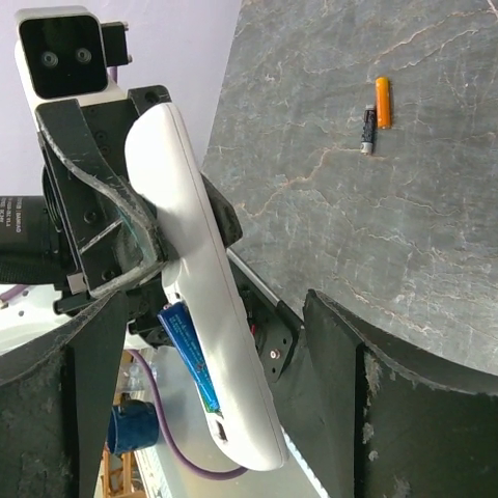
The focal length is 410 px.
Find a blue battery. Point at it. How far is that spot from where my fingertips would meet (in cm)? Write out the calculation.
Where the fingertips would meet: pixel (214, 299), depth: about 14.9 cm
Blue battery: pixel (174, 319), depth: about 15.1 cm
Forward = object depth - fingertip depth = 15.1 - 14.9 = 0.2 cm
Right of the fingertips: about -1.5 cm
Down from the fingertips: about 0.8 cm
Total distance = sqrt(forward^2 + right^2 + down^2) = sqrt(0.2^2 + (-1.5)^2 + 0.8^2) = 1.7 cm
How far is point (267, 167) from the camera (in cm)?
50.4
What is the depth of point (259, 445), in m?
0.14
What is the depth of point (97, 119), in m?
0.21
